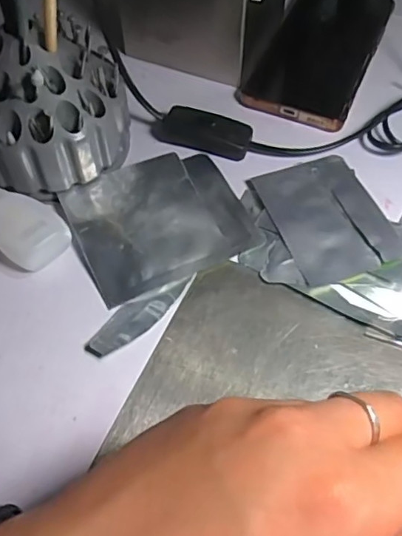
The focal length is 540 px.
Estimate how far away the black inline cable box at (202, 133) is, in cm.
36.4
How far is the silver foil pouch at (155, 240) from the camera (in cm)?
32.7
